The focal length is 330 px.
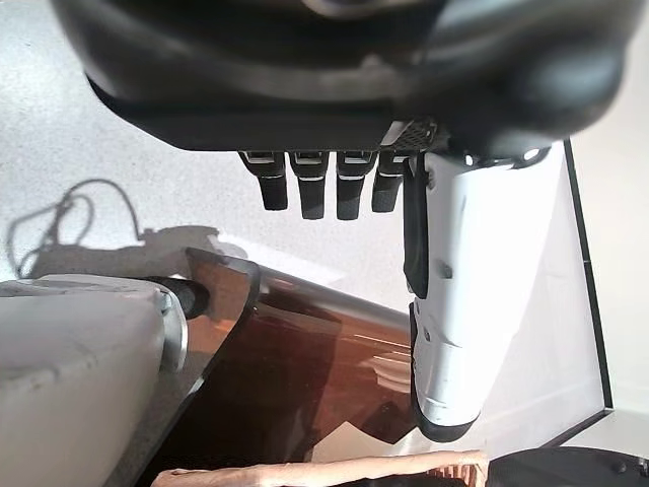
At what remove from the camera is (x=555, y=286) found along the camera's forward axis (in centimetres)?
132.5

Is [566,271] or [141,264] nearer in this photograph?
[141,264]

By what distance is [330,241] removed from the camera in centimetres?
70.0

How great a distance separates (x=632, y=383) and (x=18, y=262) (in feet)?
6.303

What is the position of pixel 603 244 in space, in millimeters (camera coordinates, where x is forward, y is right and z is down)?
(1423, 1183, 29)

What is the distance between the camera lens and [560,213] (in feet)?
4.840

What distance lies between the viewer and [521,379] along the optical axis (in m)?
1.081

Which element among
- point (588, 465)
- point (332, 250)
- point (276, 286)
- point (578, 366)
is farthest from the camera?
point (578, 366)

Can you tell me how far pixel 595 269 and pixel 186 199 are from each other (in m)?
1.687

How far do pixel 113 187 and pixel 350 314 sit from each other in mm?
426

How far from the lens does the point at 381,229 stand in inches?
31.07

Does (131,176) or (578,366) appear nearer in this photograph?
(131,176)

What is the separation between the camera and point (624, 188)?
53.87 inches

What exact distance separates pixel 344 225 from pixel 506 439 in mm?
846

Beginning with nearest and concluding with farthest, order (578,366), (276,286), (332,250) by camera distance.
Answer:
(276,286) → (332,250) → (578,366)

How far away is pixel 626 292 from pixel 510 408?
2.589 ft

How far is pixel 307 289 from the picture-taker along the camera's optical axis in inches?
9.23

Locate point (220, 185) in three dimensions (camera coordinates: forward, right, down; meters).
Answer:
(0.576, -0.198, -0.092)

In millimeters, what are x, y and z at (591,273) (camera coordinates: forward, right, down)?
(1466, 1163, 162)

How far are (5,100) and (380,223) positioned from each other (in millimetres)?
671

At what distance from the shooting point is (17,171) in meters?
0.420

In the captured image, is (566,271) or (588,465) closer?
(588,465)

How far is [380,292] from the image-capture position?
29.92 inches
